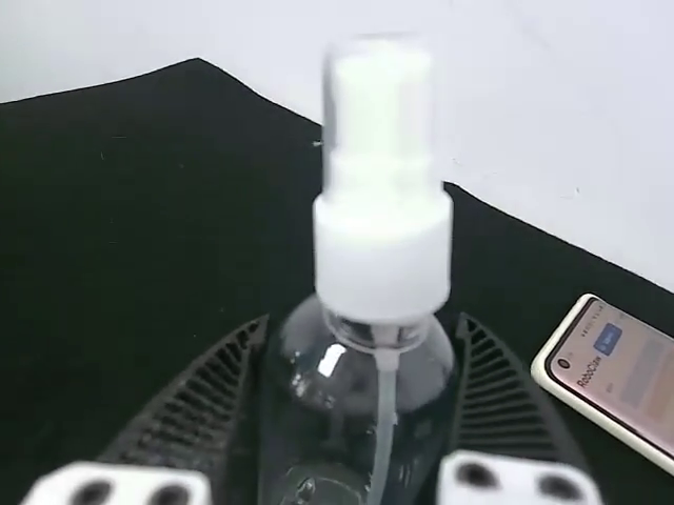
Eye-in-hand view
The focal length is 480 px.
Input: In this picture, how far from the camera is pixel (223, 19) in millimeters? No need to be exact. Leave out the unit.
Output: 424
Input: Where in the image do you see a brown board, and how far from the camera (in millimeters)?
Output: no brown board in view
Input: Please estimate how far pixel (33, 321) lies from the phone @ (613, 367). [millimeters] No need to be exact. Leave out the unit.
Output: 250
